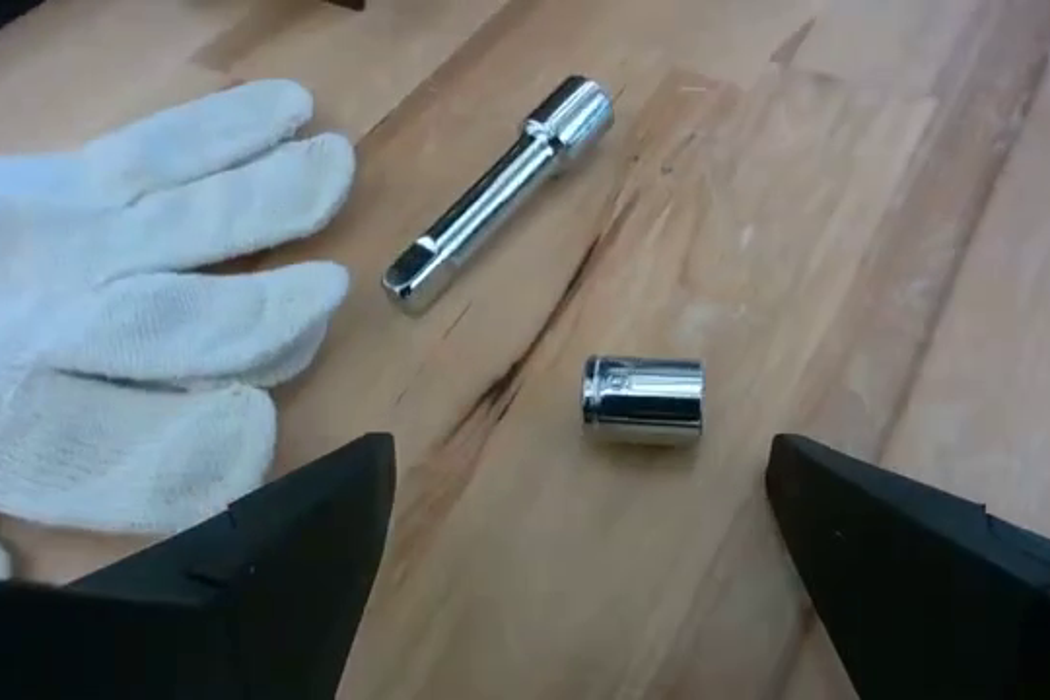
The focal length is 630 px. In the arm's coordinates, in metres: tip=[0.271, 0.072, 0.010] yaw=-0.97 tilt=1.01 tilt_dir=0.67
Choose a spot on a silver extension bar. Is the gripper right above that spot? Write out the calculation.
Silver extension bar: at (489, 191)
Where the gripper would land: (584, 485)
Error right in the picture ≈ -0.017 m
Error up in the picture ≈ 0.067 m
Picture right, in the arm's axes = (cos(yaw), sin(yaw)) = (cos(-0.97), sin(-0.97)) = (0.565, -0.825)
Picture up, in the arm's axes = (-sin(yaw), cos(yaw)) = (0.825, 0.565)
Move = error right × picture right + error up × picture up = -0.017 × (0.565, -0.825) + 0.067 × (0.825, 0.565) = (0.046, 0.052) m
New position = tip + move = (0.271, 0.072) + (0.046, 0.052) = (0.317, 0.124) m
Length of the move = √(0.046² + 0.052²) = 0.069 m
Lined up (within 0.02 m)? 0.069 ≥ 0.02, so no
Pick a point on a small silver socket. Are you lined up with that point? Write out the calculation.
Small silver socket: at (646, 401)
Where the gripper would land: (584, 485)
Error right in the picture ≈ 0.012 m
Error up in the picture ≈ 0.009 m
Picture right, in the arm's axes = (cos(yaw), sin(yaw)) = (cos(-0.97), sin(-0.97)) = (0.565, -0.825)
Picture up, in the arm's axes = (-sin(yaw), cos(yaw)) = (0.825, 0.565)
Move = error right × picture right + error up × picture up = 0.012 × (0.565, -0.825) + 0.009 × (0.825, 0.565) = (0.014, -0.005) m
New position = tip + move = (0.271, 0.072) + (0.014, -0.005) = (0.285, 0.067) m
Length of the move = √(0.014² + (-0.005)²) = 0.015 m
Lined up (within 0.02 m)? 0.015 < 0.02, so yes
